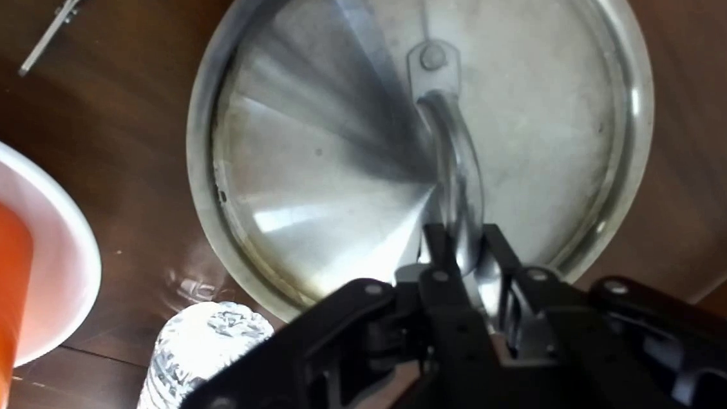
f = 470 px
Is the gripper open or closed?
The gripper is closed around the handle.
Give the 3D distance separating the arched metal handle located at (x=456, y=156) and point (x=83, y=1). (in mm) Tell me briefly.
148 mm
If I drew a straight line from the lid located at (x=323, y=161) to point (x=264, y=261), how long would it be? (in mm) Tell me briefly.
My estimate is 51 mm.
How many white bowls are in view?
There is one white bowl-like container, partly in view.
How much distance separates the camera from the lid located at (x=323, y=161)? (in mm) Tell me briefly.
Roughly 187 mm from the viewpoint.
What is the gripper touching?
It is touching the metal handle of a round silvery lid.
